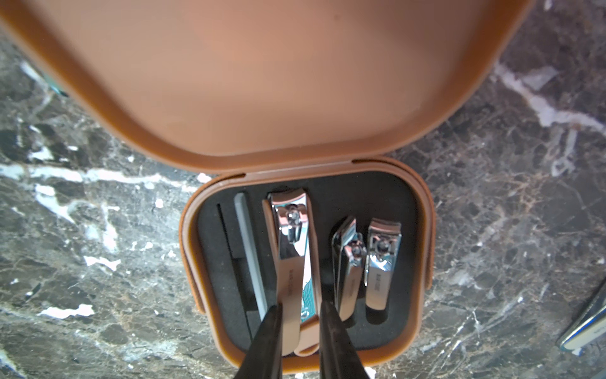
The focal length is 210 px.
Q: What is the projected distance from the fingertips to the file at (250, 256) along the approach direction?
A: 1 cm in the pointing direction.
Q: distance camera the brown case at (425, 256)
A: The depth is 10 cm.
Q: Tell me whether the brown case at (425, 256) is left or right of the end effector.
A: Right for the brown case at (425, 256).
Q: Need the left-right offset of the file at (250, 256) wrt the fingertips.
A: Around 2 cm left.
Q: If I'm looking through this camera, how far away is the large clipper at (294, 256)?
A: About 9 cm from the camera.
